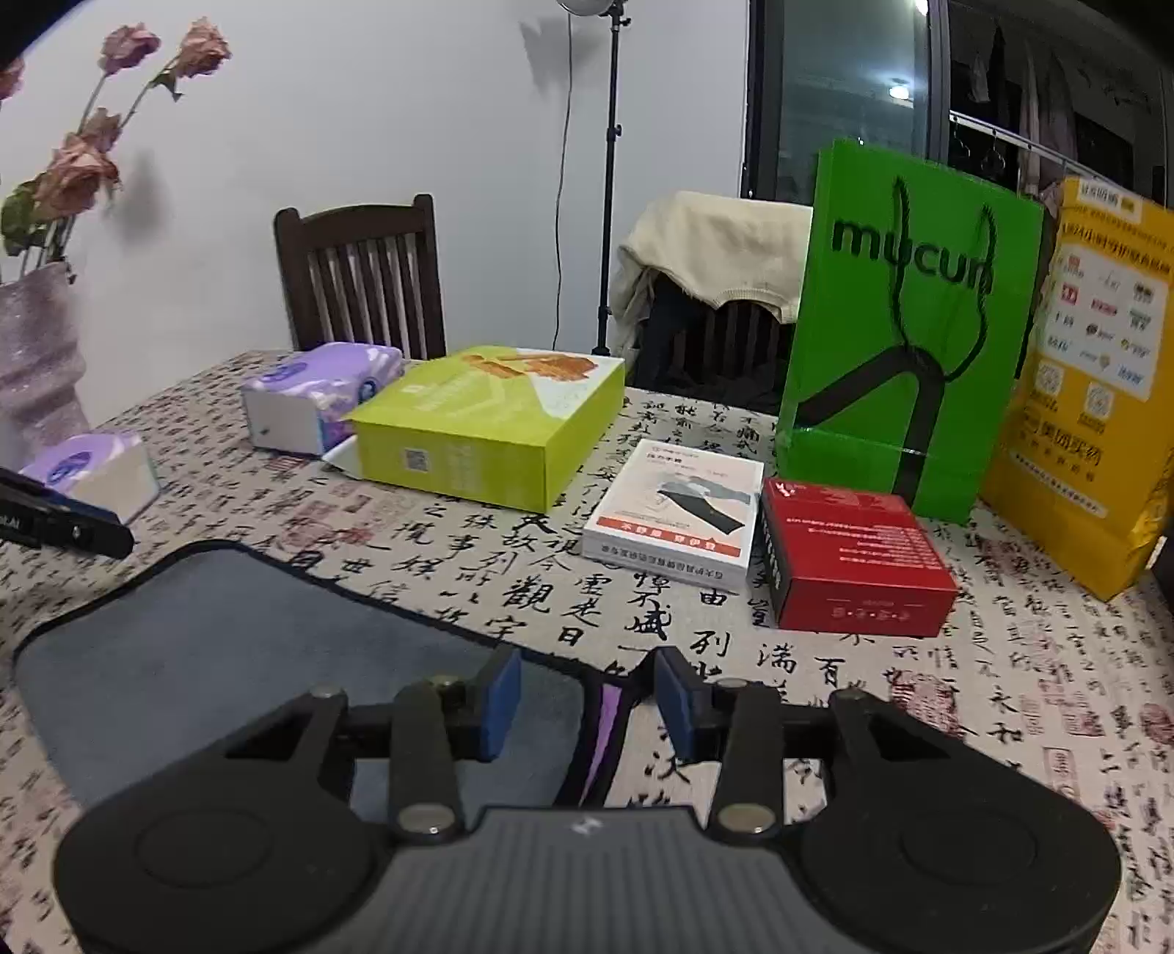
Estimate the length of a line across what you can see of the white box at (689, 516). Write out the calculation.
Real size: about 9.6 cm
Opposite edges: (602, 498), (756, 530)
Size in pixels = sqrt((756 - 602)^2 + (530 - 498)^2) = 157 px
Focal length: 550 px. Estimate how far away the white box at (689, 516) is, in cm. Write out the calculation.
Distance from the camera = focal length * real size / size in pixels = 550 * 9.6 / 157 = 33.6 cm
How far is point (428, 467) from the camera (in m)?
0.362
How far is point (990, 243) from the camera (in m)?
0.257
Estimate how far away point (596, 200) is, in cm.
142.0
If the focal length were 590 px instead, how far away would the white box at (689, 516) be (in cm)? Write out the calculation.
Distance from the camera = focal length * real size / size in pixels = 590 * 9.6 / 157 = 36.1 cm
